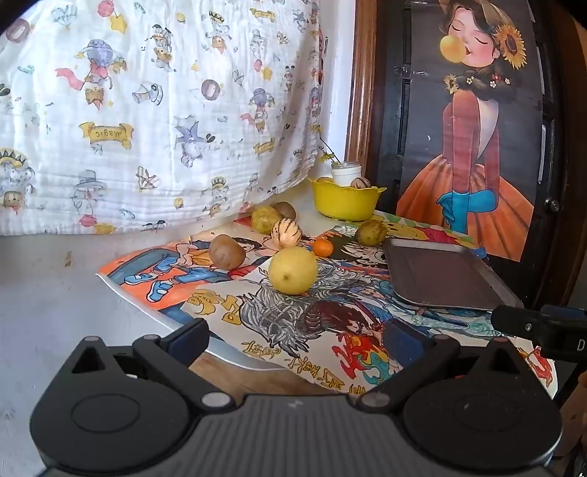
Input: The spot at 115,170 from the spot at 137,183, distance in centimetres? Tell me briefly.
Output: approx 3.5 cm
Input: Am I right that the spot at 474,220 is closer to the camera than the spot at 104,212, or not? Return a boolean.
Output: false
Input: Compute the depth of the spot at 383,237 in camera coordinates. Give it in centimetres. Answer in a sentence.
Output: That's 51.7 cm.
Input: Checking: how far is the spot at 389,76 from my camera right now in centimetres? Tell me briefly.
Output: Roughly 86.8 cm.
